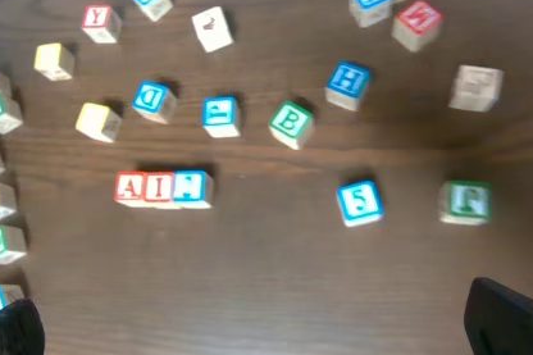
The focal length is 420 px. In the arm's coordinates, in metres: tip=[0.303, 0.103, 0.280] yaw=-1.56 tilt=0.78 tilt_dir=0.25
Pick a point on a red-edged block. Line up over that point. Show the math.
Red-edged block: at (131, 181)
Spot straight below the gripper: (316, 316)
Offset right in the picture ~ -0.170 m
Offset up in the picture ~ 0.123 m
Picture right, in the arm's axes = (cos(yaw), sin(yaw)) = (cos(-1.56), sin(-1.56)) = (0.011, -1.000)
Picture up, in the arm's axes = (-sin(yaw), cos(yaw)) = (1.000, 0.011)
Move = offset right * picture right + offset up * picture up = -0.170 * (0.011, -1.000) + 0.123 * (1.000, 0.011) = (0.121, 0.171) m
Target = tip + move = (0.303, 0.103) + (0.121, 0.171) = (0.424, 0.274) m
Length of the move = sqrt(0.121**2 + 0.171**2) = 0.209 m
Lined up before moving (within 0.02 m)? 0.209 >= 0.02, so no
